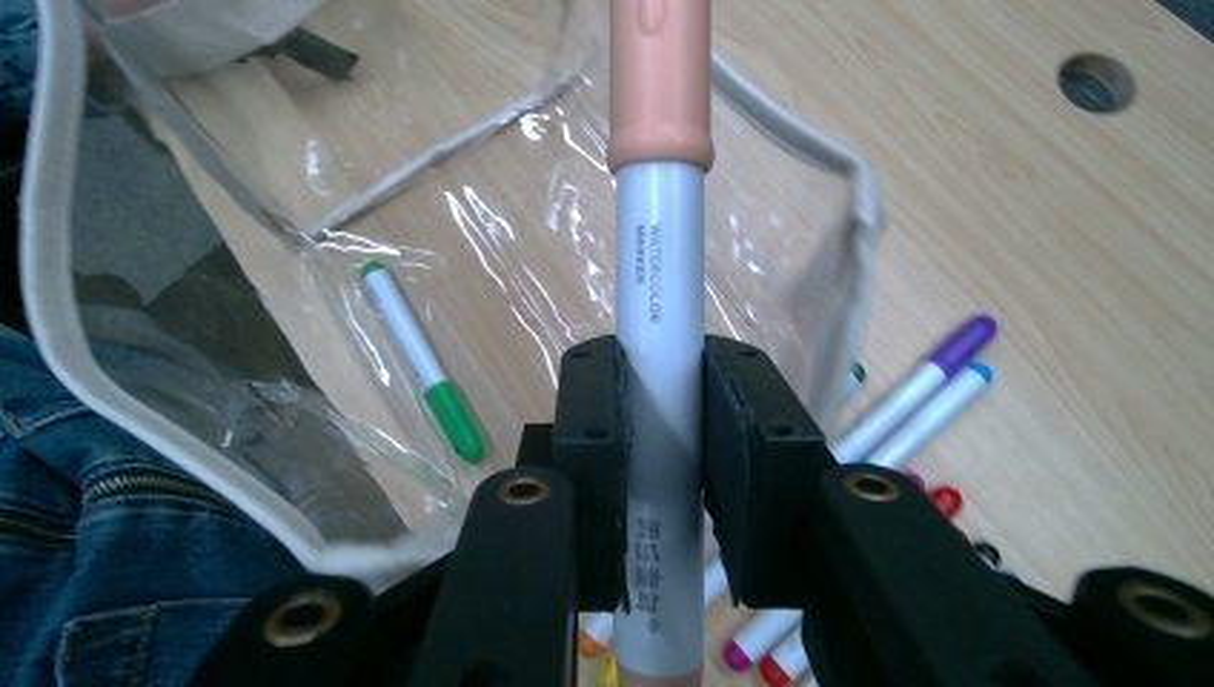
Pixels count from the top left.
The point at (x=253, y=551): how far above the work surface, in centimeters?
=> Around 2.1 cm.
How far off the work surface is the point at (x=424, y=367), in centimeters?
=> Around 1.6 cm.
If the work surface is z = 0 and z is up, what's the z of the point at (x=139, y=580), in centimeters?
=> Around 6.1 cm.
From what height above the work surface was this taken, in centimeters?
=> Around 34.2 cm.
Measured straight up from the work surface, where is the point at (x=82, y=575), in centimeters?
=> Around 7.7 cm.
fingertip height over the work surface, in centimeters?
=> Around 23.3 cm.
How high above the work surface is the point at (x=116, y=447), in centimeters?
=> Around 6.7 cm.
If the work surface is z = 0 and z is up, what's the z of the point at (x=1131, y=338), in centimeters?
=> Around 0.0 cm.
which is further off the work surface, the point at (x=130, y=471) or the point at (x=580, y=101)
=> The point at (x=130, y=471).
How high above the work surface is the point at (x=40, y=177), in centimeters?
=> Around 20.3 cm.
